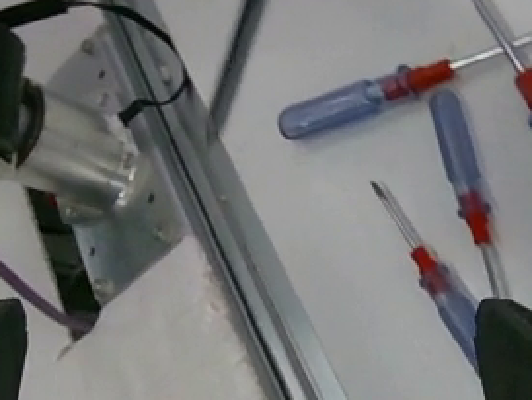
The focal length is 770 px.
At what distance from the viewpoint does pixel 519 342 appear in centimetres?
12.4

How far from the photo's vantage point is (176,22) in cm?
54.2

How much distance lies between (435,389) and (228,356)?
0.124 metres

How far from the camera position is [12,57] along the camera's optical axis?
1.403 ft

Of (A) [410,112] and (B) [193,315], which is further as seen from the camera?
(B) [193,315]

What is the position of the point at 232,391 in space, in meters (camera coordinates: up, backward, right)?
(-0.107, -0.429, -0.019)

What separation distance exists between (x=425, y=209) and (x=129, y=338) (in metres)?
0.209

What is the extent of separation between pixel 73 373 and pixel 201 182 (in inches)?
6.11

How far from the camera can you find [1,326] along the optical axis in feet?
0.444

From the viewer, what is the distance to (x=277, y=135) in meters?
0.463

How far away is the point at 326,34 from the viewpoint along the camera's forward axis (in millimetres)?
459

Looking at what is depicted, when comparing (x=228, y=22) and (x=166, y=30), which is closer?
(x=228, y=22)

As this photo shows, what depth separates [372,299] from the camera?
39.9cm

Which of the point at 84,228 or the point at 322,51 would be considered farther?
the point at 84,228

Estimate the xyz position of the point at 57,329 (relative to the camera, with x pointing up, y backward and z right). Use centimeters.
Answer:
(-9.0, -53.2, -14.5)

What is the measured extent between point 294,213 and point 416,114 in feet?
0.290

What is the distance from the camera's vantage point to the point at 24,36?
2.079 feet
